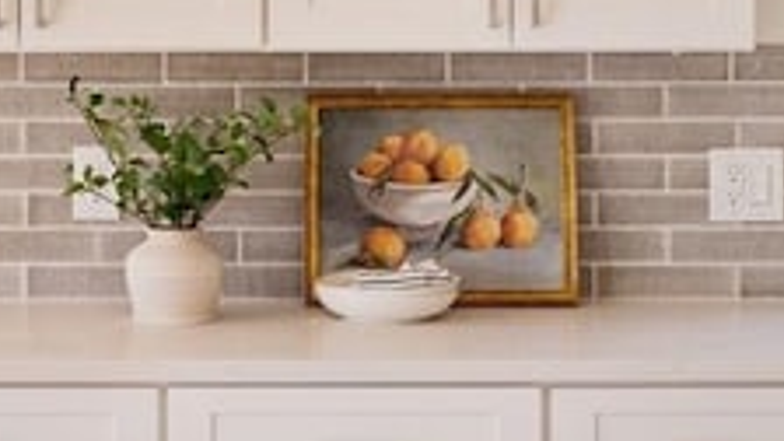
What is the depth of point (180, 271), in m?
2.619
